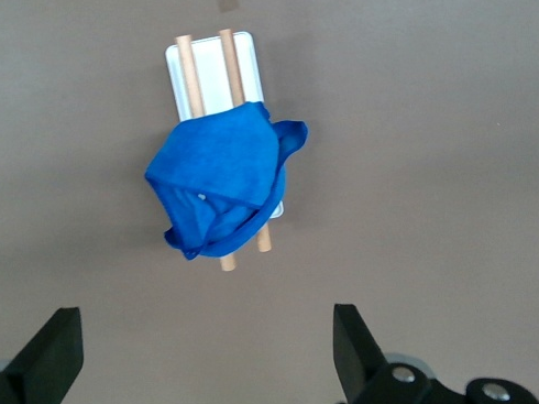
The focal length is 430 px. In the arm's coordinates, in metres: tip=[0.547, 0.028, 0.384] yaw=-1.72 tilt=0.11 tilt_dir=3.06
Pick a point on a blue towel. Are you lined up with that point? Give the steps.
Blue towel: pixel (215, 175)
Spot straight below the gripper: (223, 165)
Offset right in the image ≈ -0.009 m
Offset up in the image ≈ -0.009 m
Image right, in the arm's axes = (cos(yaw), sin(yaw)) = (cos(-1.72), sin(-1.72)) = (-0.149, -0.989)
Image up, in the arm's axes = (-sin(yaw), cos(yaw)) = (0.989, -0.149)
Move = offset right × image right + offset up × image up = -0.009 × (-0.149, -0.989) + (-0.009) × (0.989, -0.149) = (-0.008, 0.010) m
Target = tip + move = (0.547, 0.028) + (-0.008, 0.010) = (0.539, 0.038) m
Length of the move = √((-0.008)² + 0.010²) = 0.013 m
Lined up (within 0.02 m)? 0.013 < 0.02, so yes
